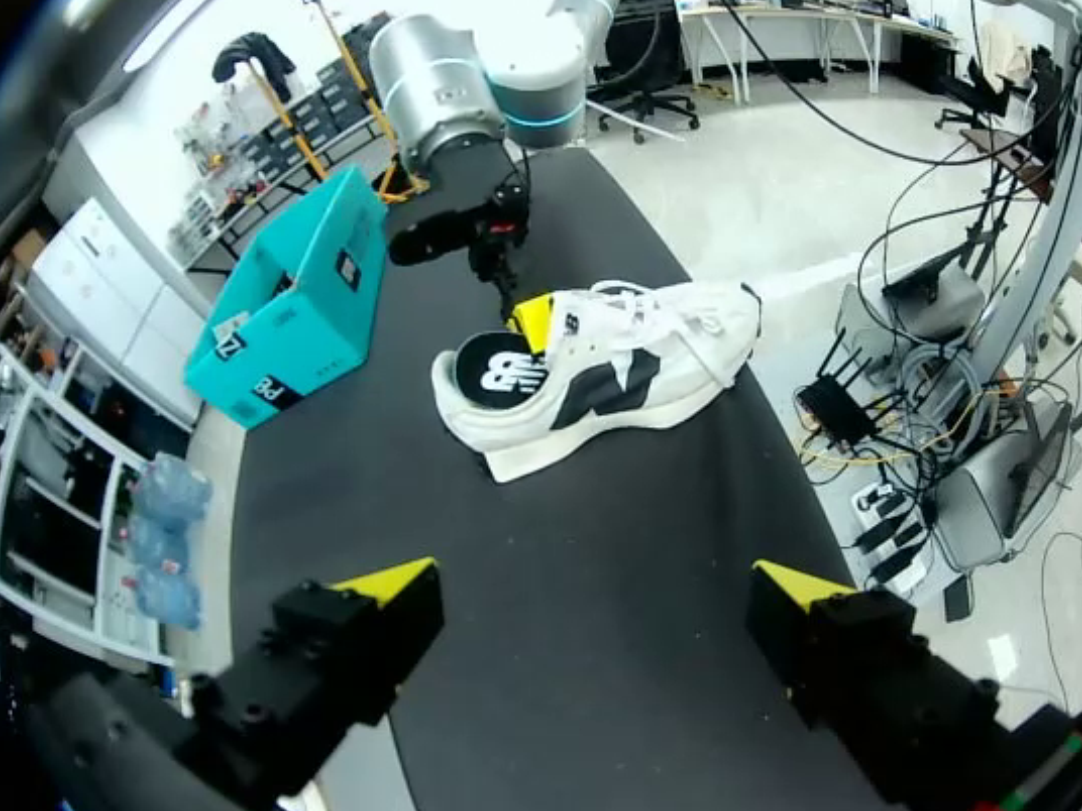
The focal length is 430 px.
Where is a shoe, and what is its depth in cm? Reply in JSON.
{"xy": [634, 358], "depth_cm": 32.6}
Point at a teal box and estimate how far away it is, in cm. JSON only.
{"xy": [307, 279], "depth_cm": 41.1}
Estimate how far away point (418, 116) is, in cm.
25.9
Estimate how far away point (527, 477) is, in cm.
37.4
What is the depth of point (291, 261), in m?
0.70
